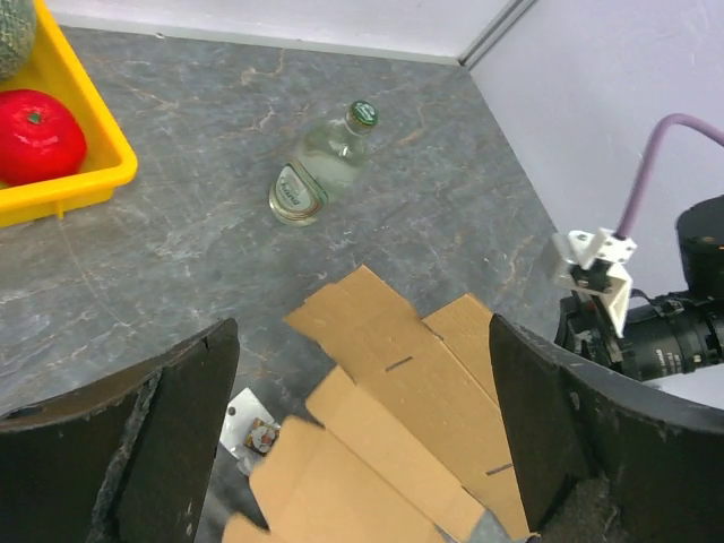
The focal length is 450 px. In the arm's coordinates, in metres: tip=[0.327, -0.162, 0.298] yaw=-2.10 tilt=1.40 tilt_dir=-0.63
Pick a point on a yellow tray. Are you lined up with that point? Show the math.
Yellow tray: pixel (53, 70)
Spot straight below the gripper: (195, 443)
Error right in the image ≈ -0.183 m
Error up in the image ≈ 0.289 m
Image right, in the arm's axes = (cos(yaw), sin(yaw)) = (cos(-2.10), sin(-2.10)) = (-0.505, -0.863)
Image up, in the arm's axes = (-sin(yaw), cos(yaw)) = (0.863, -0.505)
Move = error right · image right + error up · image up = -0.183 · (-0.505, -0.863) + 0.289 · (0.863, -0.505) = (0.342, 0.012) m
Target = tip + move = (0.327, -0.162) + (0.342, 0.012) = (0.669, -0.150) m
Length of the move = √(0.342² + 0.012²) = 0.342 m
Lined up (within 0.02 m)? 0.342 ≥ 0.02, so no
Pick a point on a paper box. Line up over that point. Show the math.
Paper box: pixel (408, 455)
Spot straight below the gripper: (195, 443)
Error right in the image ≈ 0.194 m
Error up in the image ≈ -0.001 m
Image right, in the arm's axes = (cos(yaw), sin(yaw)) = (cos(-2.10), sin(-2.10)) = (-0.505, -0.863)
Image up, in the arm's axes = (-sin(yaw), cos(yaw)) = (0.863, -0.505)
Move = error right · image right + error up · image up = 0.194 · (-0.505, -0.863) + (-0.001) · (0.863, -0.505) = (-0.099, -0.167) m
Target = tip + move = (0.327, -0.162) + (-0.099, -0.167) = (0.228, -0.329) m
Length of the move = √((-0.099)² + (-0.167)²) = 0.194 m
Lined up to begin with (within 0.02 m)? 0.194 ≥ 0.02, so no
